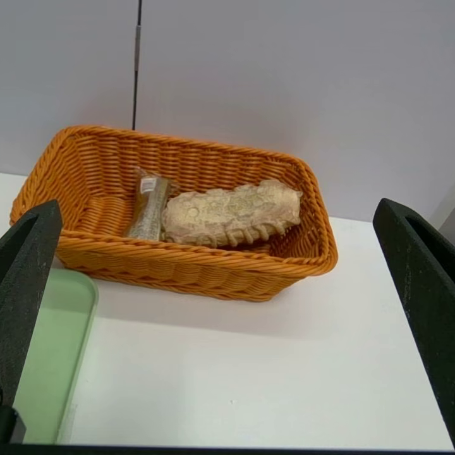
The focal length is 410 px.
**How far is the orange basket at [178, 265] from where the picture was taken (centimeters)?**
37.4 cm

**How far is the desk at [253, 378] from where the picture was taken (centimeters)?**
36.5 cm

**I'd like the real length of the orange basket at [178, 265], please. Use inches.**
11.6 in

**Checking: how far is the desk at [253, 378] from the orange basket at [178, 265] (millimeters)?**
121 mm

